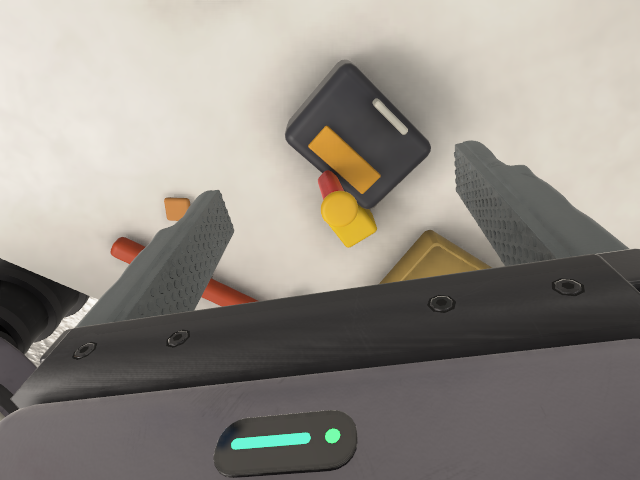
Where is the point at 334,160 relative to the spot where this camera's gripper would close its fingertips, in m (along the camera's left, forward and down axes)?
(-0.003, 0.090, -0.033)

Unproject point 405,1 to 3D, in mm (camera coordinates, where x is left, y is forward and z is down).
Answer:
(-60, 269, -167)

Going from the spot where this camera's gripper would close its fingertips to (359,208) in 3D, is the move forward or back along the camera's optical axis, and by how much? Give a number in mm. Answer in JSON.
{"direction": "forward", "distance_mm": 127}

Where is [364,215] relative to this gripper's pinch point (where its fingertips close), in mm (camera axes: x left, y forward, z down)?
(-29, 130, 4)

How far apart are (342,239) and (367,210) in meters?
0.033

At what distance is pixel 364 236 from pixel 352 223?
0.016 metres

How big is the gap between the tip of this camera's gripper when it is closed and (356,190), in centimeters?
10.7

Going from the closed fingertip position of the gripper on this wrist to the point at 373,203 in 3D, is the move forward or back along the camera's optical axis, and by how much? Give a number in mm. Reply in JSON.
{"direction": "forward", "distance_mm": 111}

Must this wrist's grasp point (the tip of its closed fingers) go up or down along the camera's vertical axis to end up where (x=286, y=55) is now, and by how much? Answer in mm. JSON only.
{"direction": "up", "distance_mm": 113}

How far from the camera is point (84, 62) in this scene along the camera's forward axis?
0.930 feet

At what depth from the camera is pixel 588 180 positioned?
1.103ft

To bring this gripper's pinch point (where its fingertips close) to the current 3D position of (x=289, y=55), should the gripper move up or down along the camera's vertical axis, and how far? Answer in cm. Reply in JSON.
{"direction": "up", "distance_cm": 11.3}

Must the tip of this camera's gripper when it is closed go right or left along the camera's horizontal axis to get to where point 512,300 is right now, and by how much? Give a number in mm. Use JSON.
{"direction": "right", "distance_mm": 25}

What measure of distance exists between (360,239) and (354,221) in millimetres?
18

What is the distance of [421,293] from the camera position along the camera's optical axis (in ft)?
0.233

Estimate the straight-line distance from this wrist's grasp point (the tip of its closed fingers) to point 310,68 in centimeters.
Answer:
14.9

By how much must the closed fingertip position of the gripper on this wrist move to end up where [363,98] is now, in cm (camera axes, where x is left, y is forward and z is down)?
(-2.1, 7.3, -7.1)

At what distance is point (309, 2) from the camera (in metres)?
0.268

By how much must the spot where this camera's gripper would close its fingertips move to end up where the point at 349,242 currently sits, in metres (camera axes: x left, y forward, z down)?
(-0.017, 0.141, 0.026)

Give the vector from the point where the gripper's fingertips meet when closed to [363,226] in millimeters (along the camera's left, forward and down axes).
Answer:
(-28, 134, 12)
